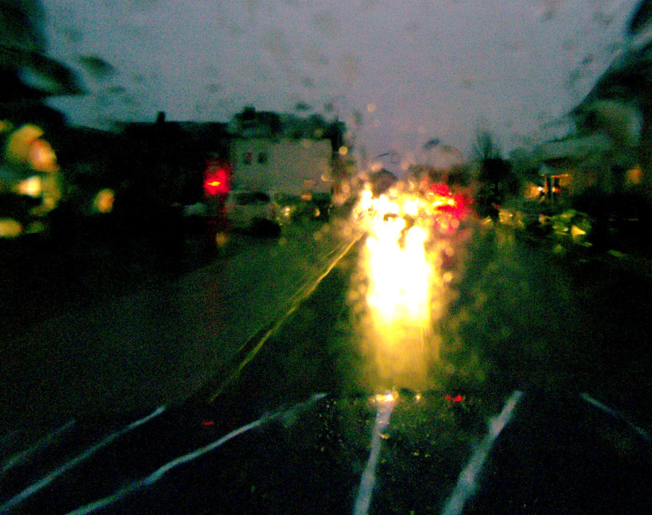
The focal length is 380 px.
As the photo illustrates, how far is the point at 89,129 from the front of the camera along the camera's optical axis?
16.5 m

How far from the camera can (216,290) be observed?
7.19m

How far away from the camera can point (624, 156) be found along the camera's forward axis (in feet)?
54.4

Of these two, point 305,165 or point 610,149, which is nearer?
point 610,149

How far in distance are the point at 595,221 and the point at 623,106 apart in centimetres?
1164

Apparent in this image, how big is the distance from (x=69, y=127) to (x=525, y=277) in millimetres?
16699

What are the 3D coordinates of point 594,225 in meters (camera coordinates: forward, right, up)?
(9.48, 7.46, 0.82)

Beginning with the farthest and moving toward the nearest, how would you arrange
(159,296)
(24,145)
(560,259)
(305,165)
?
(305,165) → (24,145) → (560,259) → (159,296)

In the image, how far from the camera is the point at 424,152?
3041 centimetres

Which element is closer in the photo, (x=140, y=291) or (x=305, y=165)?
(x=140, y=291)

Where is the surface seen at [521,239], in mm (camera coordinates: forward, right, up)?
(14390, 7946, 665)

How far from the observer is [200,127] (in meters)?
33.5

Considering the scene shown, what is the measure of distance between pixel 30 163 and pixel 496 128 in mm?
24770

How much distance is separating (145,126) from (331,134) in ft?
52.6

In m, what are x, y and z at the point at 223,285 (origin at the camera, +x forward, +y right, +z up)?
(7.59, -1.79, -0.47)

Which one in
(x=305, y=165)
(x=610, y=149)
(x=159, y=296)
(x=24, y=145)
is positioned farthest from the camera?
(x=305, y=165)

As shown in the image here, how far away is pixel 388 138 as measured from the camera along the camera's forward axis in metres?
35.9

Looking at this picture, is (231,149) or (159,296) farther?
(231,149)

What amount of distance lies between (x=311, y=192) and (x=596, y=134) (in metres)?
19.3

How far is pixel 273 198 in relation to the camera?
51.3 feet

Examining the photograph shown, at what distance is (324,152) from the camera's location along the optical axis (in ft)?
99.5

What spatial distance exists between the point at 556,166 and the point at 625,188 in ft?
22.0

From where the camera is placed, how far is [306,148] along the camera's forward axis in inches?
1197
